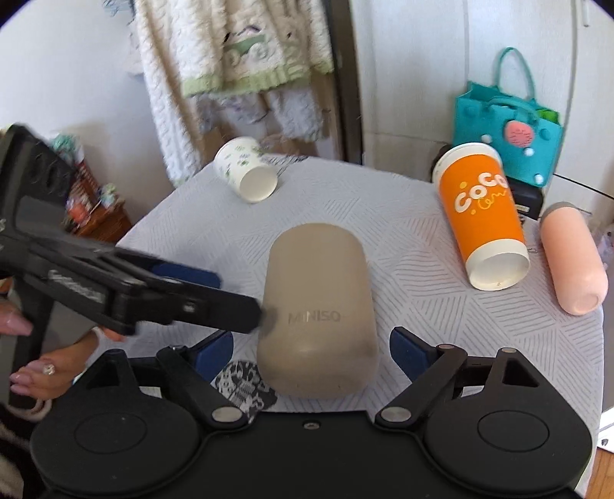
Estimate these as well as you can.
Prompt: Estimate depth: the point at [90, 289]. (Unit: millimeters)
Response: 86

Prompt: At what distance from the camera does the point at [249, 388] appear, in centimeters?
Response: 19.7

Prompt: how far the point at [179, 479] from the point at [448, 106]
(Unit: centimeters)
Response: 97.1

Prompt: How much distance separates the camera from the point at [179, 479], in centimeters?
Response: 3.7

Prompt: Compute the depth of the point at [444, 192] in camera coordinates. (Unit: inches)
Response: 10.3

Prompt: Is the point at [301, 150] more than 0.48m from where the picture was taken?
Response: Yep.

